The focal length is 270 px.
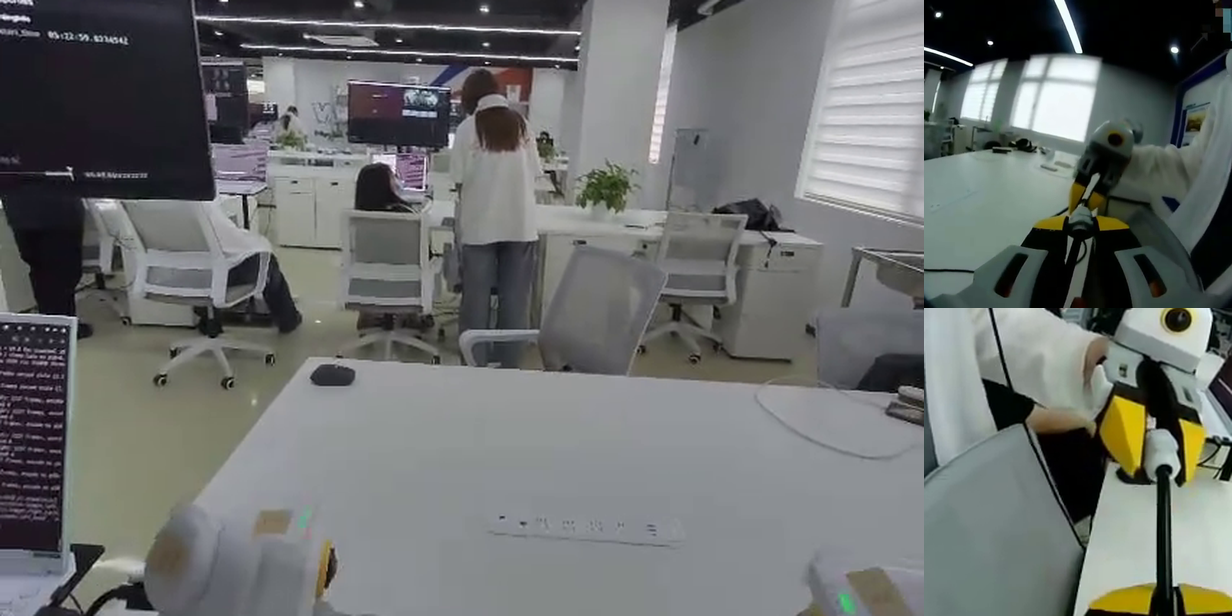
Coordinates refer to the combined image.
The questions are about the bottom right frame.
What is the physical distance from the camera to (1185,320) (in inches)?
7.29

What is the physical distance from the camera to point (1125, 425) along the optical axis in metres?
0.147

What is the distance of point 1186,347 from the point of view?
200 mm

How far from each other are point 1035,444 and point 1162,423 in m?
0.229

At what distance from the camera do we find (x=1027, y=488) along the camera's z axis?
1.174 ft

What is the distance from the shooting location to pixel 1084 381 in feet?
0.941

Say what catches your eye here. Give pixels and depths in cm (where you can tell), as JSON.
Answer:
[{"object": "gland", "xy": [1160, 453], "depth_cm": 13.8}, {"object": "thin black cable", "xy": [1162, 533]}]

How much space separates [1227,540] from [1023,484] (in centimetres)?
40.5

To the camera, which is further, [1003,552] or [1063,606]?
[1063,606]

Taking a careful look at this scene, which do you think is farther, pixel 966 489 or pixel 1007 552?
pixel 1007 552

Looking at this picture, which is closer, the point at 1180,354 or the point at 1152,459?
the point at 1152,459

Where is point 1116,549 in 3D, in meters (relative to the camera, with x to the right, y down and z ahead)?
(0.063, 0.154, 0.456)

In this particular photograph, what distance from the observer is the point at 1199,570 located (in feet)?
1.333

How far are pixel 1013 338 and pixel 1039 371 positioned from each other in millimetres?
61

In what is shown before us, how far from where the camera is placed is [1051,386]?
317 mm

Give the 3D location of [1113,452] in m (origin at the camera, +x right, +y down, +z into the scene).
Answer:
(0.020, -0.006, 0.156)

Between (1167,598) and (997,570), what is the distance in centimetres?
24.5

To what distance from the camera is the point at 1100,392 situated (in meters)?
0.182
